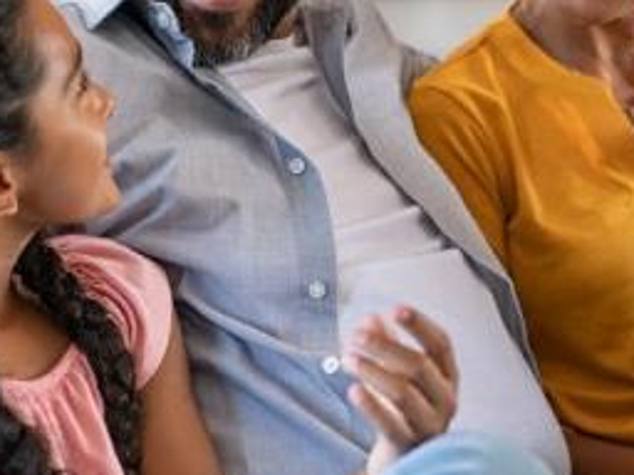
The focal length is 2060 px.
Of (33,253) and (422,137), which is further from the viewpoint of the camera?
(422,137)

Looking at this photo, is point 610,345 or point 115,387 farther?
point 610,345

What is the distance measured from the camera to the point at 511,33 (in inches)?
80.3

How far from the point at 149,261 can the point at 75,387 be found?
20 cm

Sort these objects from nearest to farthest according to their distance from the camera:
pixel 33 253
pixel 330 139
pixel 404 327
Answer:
pixel 404 327
pixel 33 253
pixel 330 139

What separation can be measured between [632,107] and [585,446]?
356 millimetres

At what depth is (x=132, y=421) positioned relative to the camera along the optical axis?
1.56 metres

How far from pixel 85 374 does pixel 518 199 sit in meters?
0.56

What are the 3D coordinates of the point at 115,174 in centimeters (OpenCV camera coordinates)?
(-17, -5, 175)

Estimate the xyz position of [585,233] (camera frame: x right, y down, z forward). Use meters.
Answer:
(0.25, 0.00, 1.93)

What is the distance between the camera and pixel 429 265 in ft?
5.91

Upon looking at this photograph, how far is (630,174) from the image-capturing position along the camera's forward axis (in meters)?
1.97

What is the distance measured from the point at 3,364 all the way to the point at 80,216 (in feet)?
0.40

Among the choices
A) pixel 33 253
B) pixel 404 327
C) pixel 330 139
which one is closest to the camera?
pixel 404 327

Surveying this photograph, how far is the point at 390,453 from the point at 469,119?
0.62 metres

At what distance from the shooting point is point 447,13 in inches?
284

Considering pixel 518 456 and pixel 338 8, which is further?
pixel 338 8

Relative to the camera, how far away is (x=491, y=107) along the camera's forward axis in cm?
196

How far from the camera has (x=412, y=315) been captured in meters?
1.32

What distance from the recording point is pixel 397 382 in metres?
1.34

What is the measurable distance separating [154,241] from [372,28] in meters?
0.36

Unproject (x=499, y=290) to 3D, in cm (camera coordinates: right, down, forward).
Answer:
(16, 5, 183)

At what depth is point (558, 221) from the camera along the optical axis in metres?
1.93
